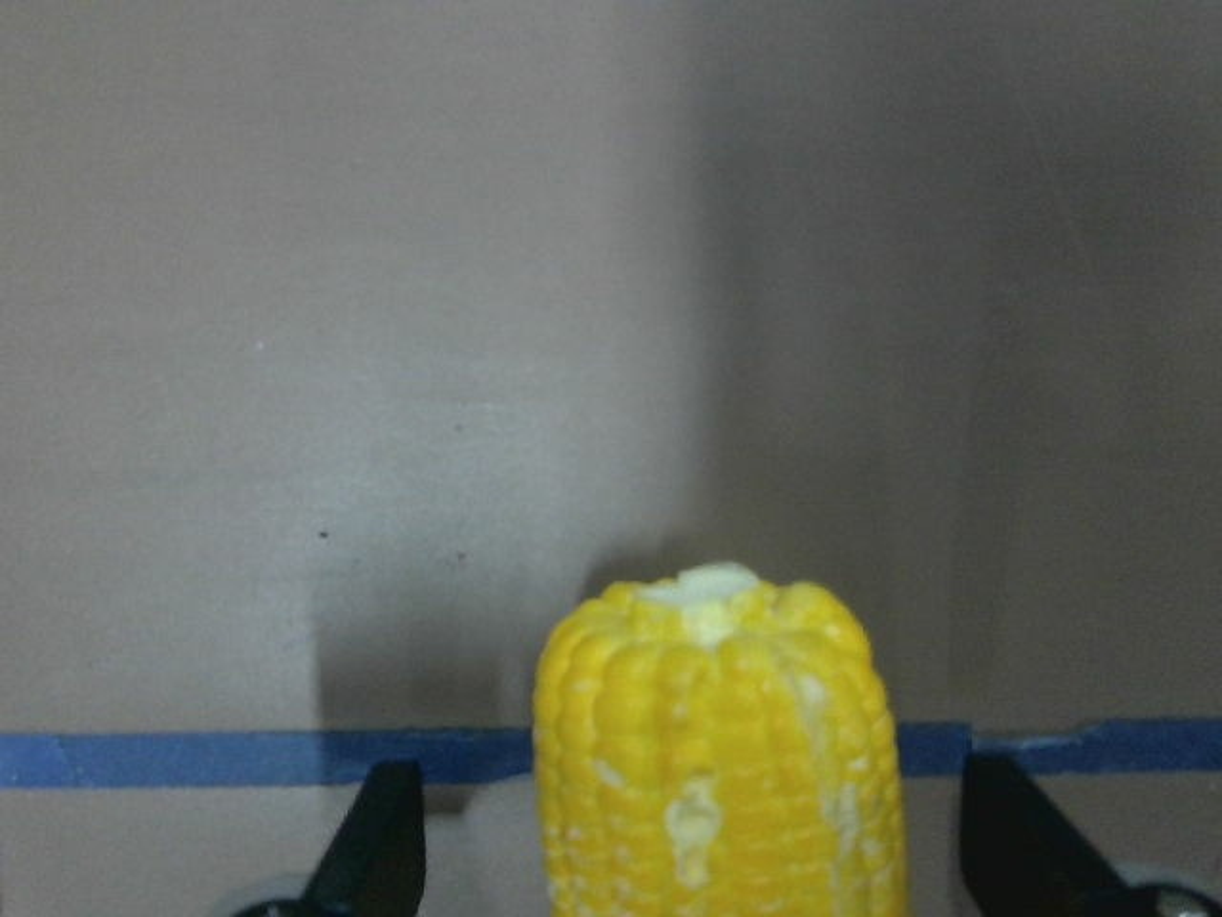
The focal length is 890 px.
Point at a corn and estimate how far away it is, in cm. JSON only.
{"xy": [718, 778], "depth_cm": 10.4}
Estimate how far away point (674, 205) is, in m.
0.146
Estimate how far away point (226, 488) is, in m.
0.150
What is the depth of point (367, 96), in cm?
14.4
